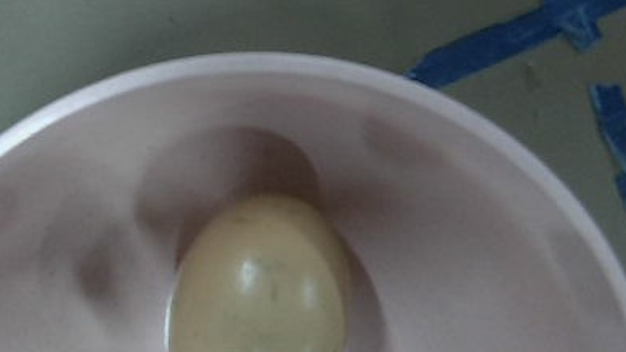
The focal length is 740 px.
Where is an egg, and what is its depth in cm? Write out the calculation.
Location: (259, 312)
Edge pixels: (169, 313), (347, 321)
Size in the image = √((347 - 169)² + (321 - 313)²) = 178 px
Real size ≈ 4.1 cm
Distance = focal length × real size / size in the image = 740 × 4.1 / 178 = 17.0 cm
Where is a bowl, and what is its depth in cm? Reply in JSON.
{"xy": [26, 280], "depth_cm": 18.0}
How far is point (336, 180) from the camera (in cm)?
18.4
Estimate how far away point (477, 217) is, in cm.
16.0
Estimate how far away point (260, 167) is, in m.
0.19
